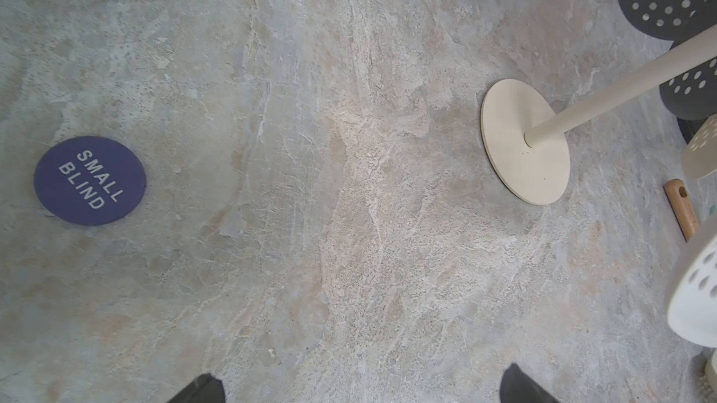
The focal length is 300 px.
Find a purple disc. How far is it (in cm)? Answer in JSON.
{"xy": [90, 173], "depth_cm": 16.4}
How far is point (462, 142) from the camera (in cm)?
29.3
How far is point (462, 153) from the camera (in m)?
0.29
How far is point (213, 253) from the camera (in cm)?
18.2
